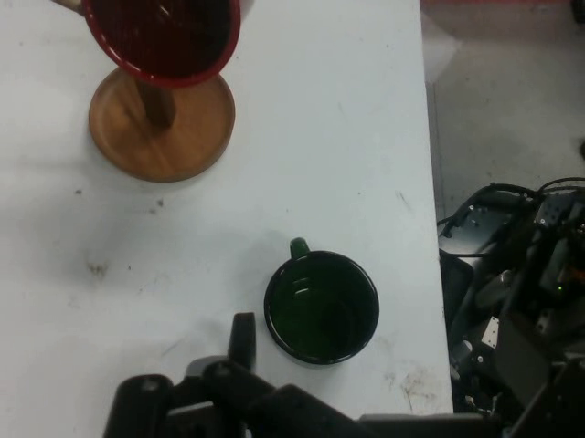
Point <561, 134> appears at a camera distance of 126.7 centimetres.
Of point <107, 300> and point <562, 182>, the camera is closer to point <107, 300>.
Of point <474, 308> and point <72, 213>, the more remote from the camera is point <474, 308>.
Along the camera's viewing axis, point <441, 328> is 51.2 centimetres out.
